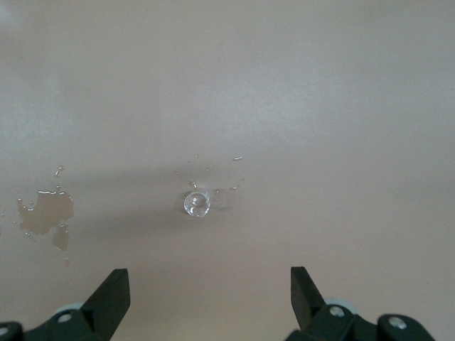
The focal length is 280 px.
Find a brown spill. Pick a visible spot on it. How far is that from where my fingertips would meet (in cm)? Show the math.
Where the fingertips would meet: at (211, 271), depth ≈ 16.4 cm
Brown spill: at (51, 211), depth ≈ 59.9 cm
Ahead = object depth - fingertip depth = 59.9 - 16.4 = 43.5 cm
Right of the fingertips ≈ -38.0 cm
Down from the fingertips ≈ 2.8 cm
Distance = √(ahead² + right² + down²) = √(43.5² + (-38.0)² + 2.8²) = 57.8 cm
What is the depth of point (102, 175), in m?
0.595
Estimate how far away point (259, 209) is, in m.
0.619
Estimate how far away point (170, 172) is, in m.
0.600
